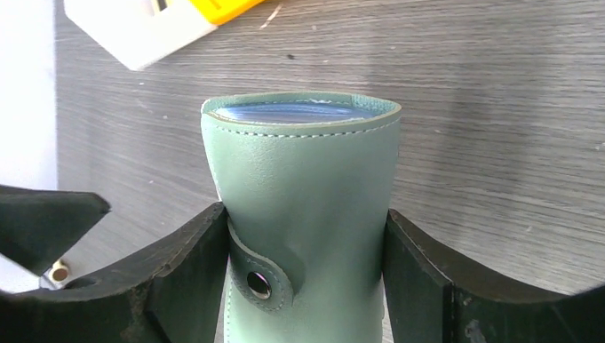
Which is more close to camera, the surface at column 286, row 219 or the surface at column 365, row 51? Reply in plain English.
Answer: In this photo, of the surface at column 286, row 219 and the surface at column 365, row 51, the one closer to the camera is the surface at column 286, row 219.
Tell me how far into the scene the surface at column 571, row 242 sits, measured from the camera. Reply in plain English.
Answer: From the viewpoint of this photo, the surface at column 571, row 242 is 16.9 cm away.
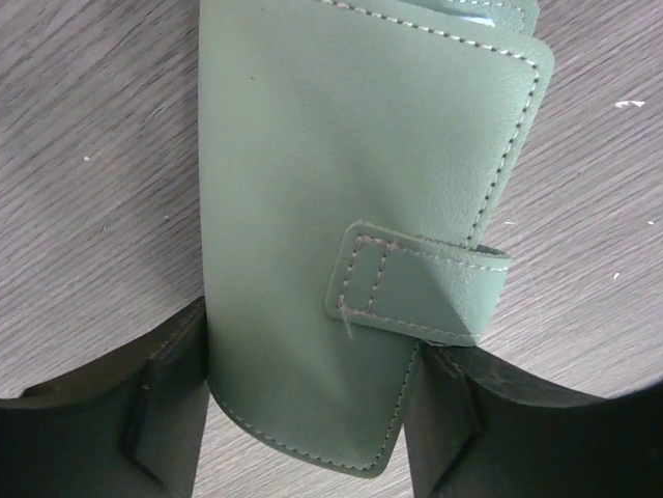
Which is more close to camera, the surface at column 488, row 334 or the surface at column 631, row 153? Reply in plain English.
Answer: In this photo, of the surface at column 488, row 334 and the surface at column 631, row 153, the one closer to the camera is the surface at column 631, row 153.
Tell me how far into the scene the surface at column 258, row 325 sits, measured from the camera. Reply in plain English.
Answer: From the viewpoint of this photo, the surface at column 258, row 325 is 10.8 cm away.
